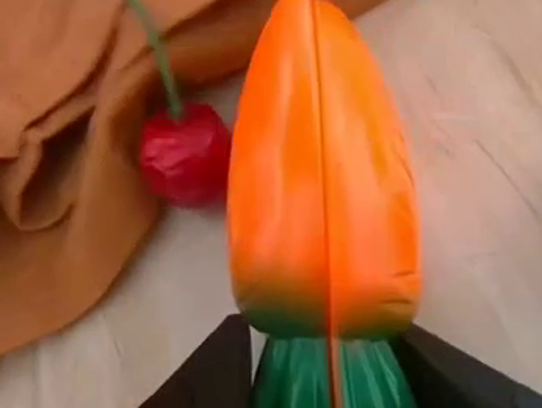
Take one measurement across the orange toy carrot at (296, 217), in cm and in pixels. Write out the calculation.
True span ≈ 3.2 cm
Endpoints: (229, 217), (415, 217)
Span in the image = 415 - 229 = 186 px
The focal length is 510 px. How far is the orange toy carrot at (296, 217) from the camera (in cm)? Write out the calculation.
Distance from the camera = focal length · true span / span in the image = 510 · 3.2 / 186 = 8.8 cm
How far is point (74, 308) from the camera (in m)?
0.135
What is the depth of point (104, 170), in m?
0.126
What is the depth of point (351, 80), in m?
0.085
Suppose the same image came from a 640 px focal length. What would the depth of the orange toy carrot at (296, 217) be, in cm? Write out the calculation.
Distance from the camera = focal length · true span / span in the image = 640 · 3.2 / 186 = 11.0 cm
